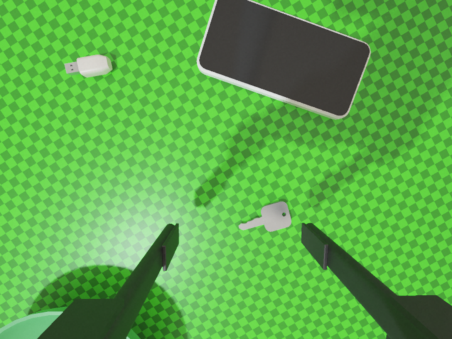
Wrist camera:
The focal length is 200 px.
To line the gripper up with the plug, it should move 0.126 metres to the left and 0.135 metres up.
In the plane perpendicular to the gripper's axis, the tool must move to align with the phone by 0.039 metres to the right and 0.144 metres up.
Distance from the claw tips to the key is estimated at 0.044 metres.
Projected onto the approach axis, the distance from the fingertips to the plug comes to 0.029 metres.
